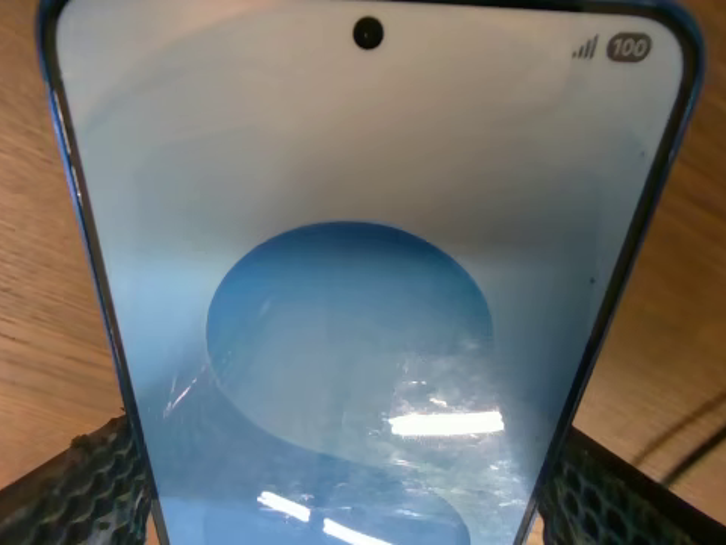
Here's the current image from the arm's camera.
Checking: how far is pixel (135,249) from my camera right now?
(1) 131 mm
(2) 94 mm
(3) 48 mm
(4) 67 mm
4
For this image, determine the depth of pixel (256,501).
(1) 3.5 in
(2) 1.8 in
1
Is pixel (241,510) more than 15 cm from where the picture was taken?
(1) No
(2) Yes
1
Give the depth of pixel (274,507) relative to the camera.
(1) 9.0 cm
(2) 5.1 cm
1
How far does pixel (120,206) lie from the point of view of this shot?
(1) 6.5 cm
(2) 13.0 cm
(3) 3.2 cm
1
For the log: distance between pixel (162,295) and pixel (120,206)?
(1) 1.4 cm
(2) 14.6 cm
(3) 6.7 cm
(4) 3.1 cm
1
